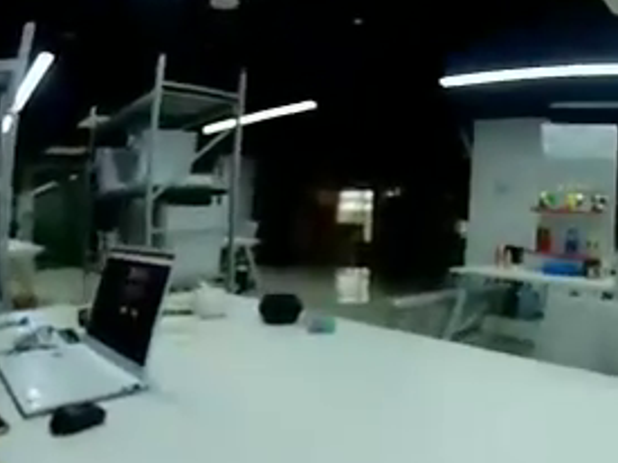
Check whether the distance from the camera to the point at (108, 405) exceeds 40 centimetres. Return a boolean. True
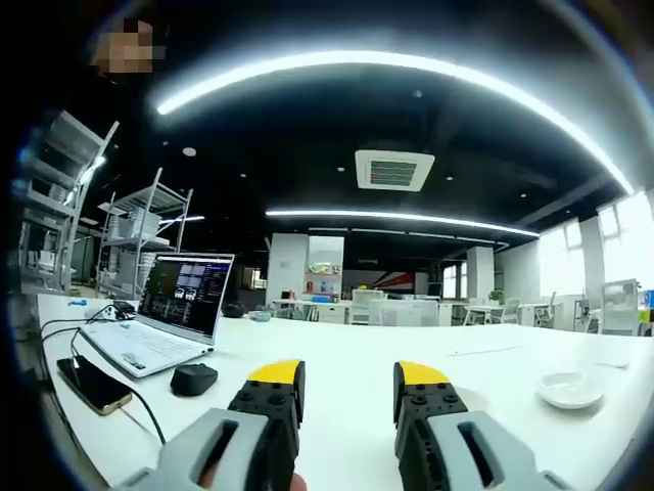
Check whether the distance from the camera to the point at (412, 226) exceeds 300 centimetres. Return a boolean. True
